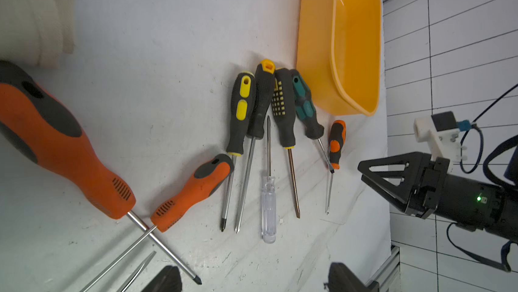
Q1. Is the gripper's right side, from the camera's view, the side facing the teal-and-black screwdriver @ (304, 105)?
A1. yes

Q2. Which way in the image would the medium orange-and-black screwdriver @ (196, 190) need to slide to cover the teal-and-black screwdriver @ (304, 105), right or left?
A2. right

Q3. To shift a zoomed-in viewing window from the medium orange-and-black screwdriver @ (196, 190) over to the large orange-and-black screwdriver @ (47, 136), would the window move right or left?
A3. left

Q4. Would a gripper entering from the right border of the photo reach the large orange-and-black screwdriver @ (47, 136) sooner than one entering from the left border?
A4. no

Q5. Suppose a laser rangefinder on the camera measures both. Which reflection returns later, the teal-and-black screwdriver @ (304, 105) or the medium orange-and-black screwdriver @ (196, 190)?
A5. the teal-and-black screwdriver

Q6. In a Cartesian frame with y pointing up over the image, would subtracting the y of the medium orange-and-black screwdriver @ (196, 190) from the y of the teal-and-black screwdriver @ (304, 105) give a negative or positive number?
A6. positive

